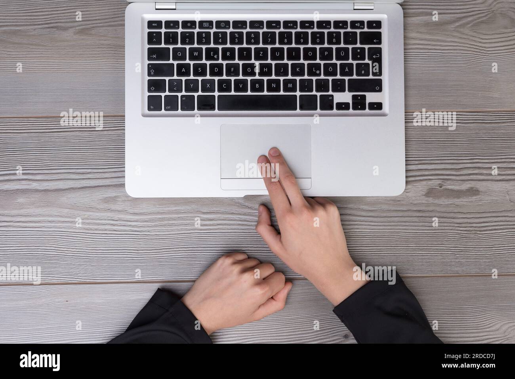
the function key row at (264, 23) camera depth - 429 mm
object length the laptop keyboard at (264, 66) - 274 mm
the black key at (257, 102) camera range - 428 mm
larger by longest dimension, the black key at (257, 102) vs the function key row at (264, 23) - the function key row
